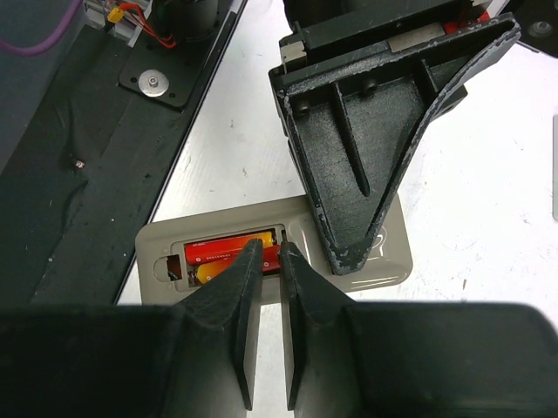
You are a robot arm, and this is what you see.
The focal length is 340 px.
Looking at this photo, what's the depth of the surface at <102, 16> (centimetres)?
35 cm
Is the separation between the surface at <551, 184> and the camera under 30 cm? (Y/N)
N
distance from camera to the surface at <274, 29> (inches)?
16 in
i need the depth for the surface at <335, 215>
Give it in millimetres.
147 mm
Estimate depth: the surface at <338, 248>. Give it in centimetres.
15 cm
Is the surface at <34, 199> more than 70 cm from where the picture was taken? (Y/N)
N
